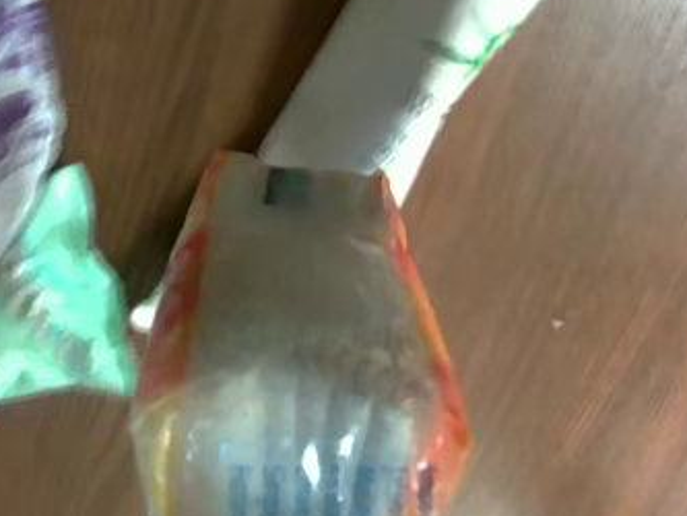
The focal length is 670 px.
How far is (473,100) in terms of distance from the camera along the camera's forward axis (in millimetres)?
233

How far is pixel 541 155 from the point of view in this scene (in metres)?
0.246

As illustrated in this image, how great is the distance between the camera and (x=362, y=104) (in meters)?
0.193

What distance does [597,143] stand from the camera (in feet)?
0.807

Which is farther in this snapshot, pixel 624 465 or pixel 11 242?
pixel 624 465

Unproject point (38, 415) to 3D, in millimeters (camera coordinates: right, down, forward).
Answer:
(-125, 65, 265)

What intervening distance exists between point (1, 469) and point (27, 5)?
211 millimetres

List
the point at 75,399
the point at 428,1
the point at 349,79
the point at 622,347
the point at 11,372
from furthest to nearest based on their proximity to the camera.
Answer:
the point at 622,347 > the point at 75,399 > the point at 11,372 > the point at 349,79 > the point at 428,1

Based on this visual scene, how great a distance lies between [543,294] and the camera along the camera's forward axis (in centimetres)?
27.1

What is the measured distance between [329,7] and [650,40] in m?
0.110

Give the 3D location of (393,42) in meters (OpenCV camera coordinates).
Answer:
(0.013, -0.060, 0.185)

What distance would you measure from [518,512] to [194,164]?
220mm

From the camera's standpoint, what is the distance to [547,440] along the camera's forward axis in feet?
0.999

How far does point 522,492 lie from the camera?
316mm

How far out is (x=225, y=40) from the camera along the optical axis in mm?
212

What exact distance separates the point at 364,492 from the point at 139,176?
0.186 metres

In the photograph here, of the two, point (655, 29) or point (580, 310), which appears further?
point (580, 310)

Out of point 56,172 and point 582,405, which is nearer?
point 56,172

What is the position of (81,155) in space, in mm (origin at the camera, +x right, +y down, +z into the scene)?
(-90, -35, 221)

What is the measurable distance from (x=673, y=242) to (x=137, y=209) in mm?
202

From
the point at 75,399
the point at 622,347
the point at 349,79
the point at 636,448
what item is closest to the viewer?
the point at 349,79

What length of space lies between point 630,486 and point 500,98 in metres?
0.198

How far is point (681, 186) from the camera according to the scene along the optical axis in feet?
0.846
